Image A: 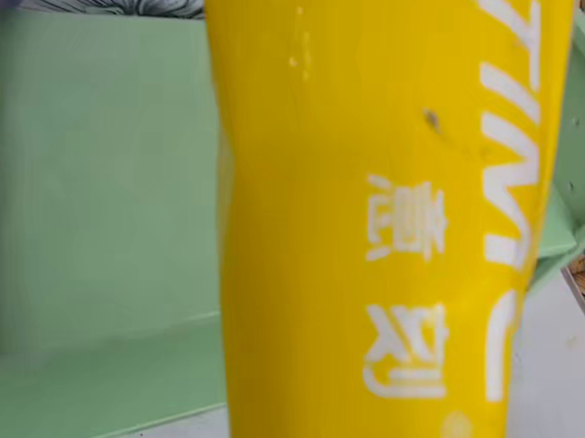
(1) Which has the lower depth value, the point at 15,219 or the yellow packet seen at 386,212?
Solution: the yellow packet seen at 386,212
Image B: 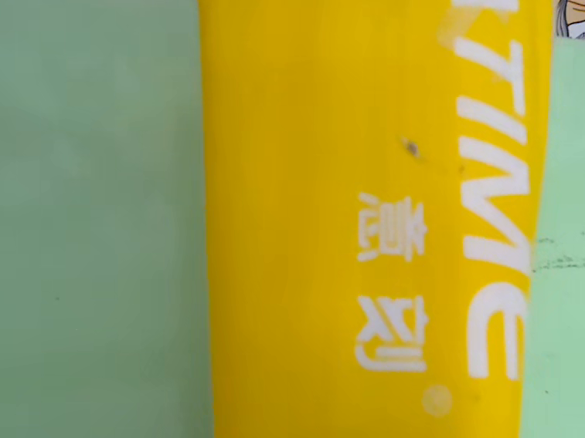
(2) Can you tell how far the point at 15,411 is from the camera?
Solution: 12.1 cm
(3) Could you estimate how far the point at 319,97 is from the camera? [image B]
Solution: 7.1 cm
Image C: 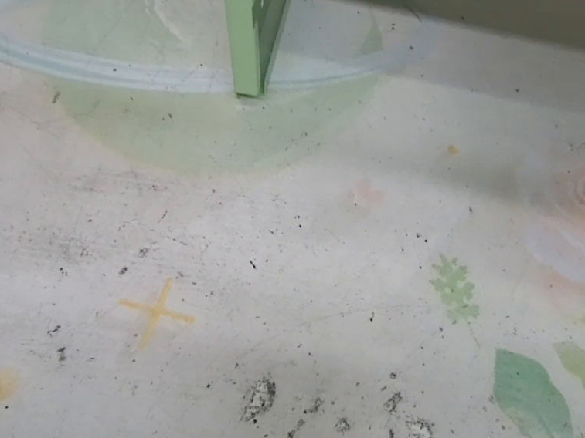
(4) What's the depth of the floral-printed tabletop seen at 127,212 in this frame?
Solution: 26.4 cm
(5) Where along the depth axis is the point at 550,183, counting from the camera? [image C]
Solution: 27.3 cm
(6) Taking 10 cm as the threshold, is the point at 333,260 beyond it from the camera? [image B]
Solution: no
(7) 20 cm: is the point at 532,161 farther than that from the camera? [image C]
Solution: yes
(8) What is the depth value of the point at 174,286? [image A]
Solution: 25.4 cm
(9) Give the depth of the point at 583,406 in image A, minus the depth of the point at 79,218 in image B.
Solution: 41.4 cm
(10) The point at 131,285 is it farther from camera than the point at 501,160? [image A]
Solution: yes
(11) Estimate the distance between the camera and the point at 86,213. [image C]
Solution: 26.4 cm
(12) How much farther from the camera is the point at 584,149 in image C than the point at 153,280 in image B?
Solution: 14.5 cm
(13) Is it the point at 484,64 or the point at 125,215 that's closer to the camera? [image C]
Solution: the point at 125,215
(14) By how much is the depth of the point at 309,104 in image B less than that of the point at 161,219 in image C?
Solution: 19.2 cm
